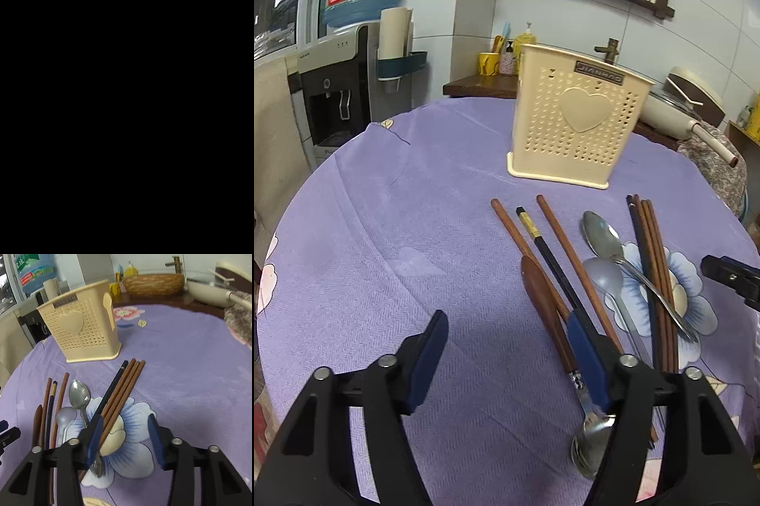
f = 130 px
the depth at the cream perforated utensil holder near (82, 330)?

Approx. 8.7 inches

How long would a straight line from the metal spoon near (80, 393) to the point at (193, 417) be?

Approx. 6.8 inches

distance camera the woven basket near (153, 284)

Approx. 19.9 inches

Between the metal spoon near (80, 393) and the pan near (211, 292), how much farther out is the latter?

Approx. 6.9 inches

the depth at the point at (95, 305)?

Approx. 7.0 inches

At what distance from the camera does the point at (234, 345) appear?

Approx. 8.2 inches

